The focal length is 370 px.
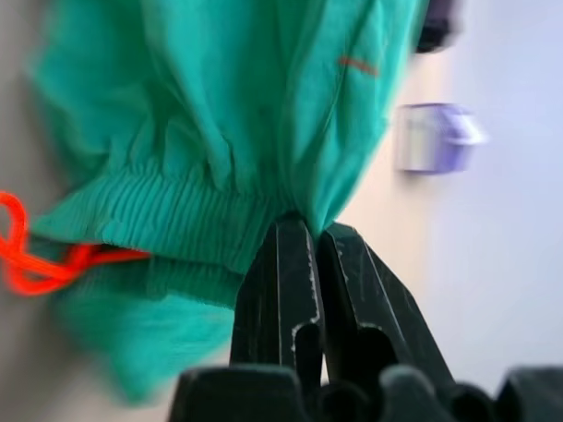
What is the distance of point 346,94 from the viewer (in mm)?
80

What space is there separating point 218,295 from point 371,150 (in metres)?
0.062

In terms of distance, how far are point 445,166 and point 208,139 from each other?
0.435m

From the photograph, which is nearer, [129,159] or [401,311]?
[401,311]

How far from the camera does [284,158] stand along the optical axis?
0.090 metres

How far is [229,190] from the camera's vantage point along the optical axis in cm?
10.7

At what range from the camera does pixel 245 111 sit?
105mm

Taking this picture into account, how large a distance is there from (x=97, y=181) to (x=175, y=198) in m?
0.027

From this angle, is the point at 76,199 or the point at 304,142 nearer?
the point at 304,142

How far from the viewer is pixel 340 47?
79 mm

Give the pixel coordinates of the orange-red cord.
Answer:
[28,262]

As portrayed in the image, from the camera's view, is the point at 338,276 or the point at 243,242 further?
the point at 243,242

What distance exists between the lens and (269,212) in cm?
10.2

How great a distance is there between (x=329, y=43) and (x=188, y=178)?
5.7 cm

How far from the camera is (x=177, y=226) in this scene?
108mm

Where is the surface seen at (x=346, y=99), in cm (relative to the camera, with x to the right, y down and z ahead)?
(1.4, -2.5, 8.0)

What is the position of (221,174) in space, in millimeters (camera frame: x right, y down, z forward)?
(-17, -11, 106)

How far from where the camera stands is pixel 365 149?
82 mm

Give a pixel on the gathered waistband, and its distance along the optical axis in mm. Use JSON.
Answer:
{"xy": [166, 217], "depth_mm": 108}
